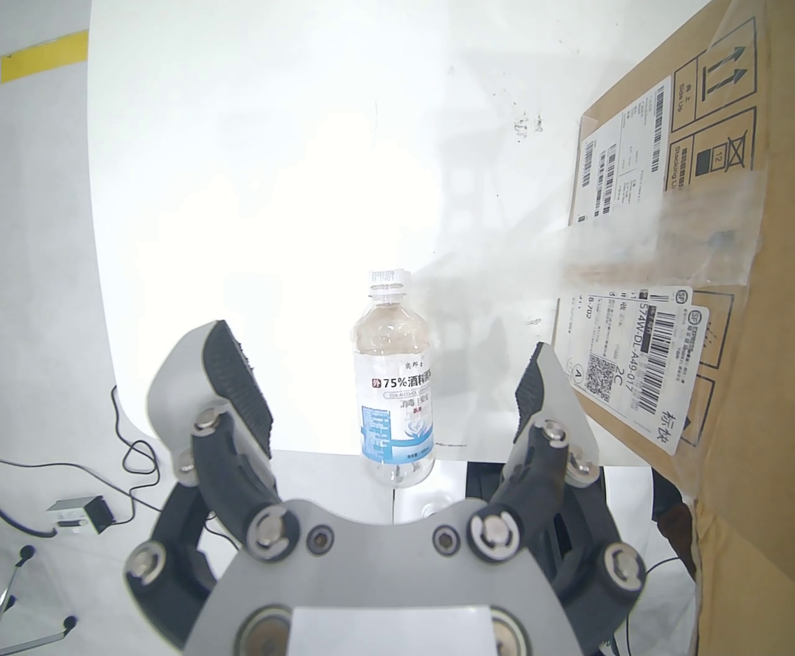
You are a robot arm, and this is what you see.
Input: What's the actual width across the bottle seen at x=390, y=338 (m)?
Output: 0.057 metres.
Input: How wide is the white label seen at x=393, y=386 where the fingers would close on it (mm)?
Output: 56 millimetres.
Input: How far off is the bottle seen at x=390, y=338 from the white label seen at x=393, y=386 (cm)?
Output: 3.5 centimetres.
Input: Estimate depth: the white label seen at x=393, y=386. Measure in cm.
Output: 21.5 centimetres.
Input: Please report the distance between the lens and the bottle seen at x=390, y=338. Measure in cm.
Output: 21.4 centimetres.
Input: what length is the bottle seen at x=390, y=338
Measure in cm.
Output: 17.1 centimetres.
